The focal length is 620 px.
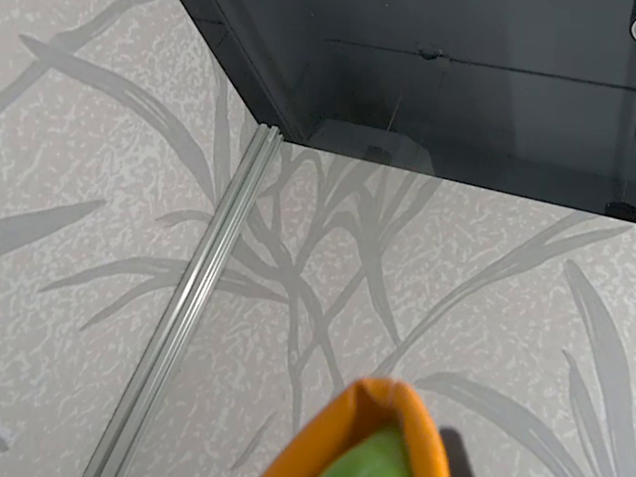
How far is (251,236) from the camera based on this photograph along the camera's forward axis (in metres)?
0.93

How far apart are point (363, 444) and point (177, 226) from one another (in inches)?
31.75

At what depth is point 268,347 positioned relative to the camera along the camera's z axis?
86.1 centimetres

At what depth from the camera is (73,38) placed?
0.64m

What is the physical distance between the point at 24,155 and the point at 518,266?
1.873 ft

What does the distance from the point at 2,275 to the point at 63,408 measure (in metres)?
0.19

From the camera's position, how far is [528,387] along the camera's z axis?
29.03 inches

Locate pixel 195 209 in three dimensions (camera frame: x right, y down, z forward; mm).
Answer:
(-162, -44, 893)

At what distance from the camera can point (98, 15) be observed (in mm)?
654

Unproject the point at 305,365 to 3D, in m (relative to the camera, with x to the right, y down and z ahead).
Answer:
(-0.009, 0.143, 0.837)

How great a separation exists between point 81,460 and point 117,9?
1.621ft

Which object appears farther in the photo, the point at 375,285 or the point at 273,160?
the point at 273,160

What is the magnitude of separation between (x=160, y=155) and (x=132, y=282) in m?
0.15

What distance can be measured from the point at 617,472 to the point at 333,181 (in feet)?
1.64

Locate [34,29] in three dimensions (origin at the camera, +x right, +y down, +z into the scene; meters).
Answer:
(-0.261, -0.187, 0.598)

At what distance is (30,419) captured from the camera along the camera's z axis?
2.451ft

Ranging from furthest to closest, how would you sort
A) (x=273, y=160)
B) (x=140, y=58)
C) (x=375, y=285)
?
(x=273, y=160), (x=375, y=285), (x=140, y=58)

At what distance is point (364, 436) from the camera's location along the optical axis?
9.0 centimetres

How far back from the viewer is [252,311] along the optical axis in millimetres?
889

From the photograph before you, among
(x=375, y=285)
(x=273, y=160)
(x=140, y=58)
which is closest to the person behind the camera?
(x=140, y=58)

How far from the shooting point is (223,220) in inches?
36.71

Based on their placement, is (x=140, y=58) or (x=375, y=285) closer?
(x=140, y=58)
